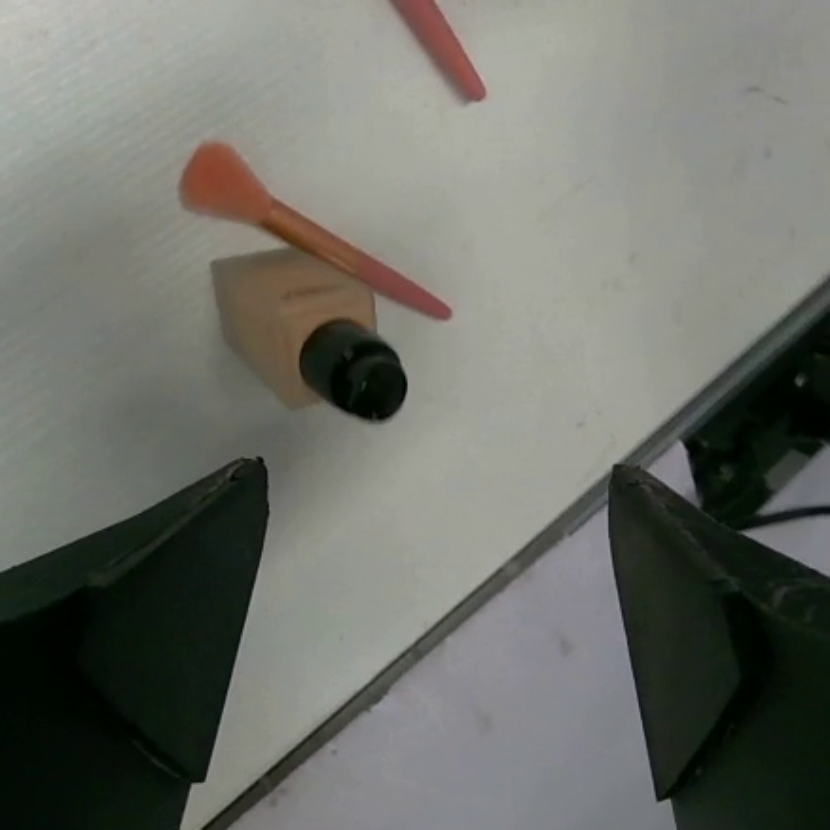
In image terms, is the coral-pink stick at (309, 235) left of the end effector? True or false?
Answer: True.
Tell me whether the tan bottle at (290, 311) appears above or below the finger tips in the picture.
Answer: The tan bottle at (290, 311) appears above the finger tips in the picture.
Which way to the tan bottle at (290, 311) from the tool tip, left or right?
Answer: Left.
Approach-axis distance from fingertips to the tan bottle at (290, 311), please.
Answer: About 69 mm.
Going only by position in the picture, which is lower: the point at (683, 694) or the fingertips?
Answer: The point at (683, 694) is lower in the picture.
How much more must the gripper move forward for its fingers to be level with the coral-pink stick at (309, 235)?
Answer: 128 mm or so.
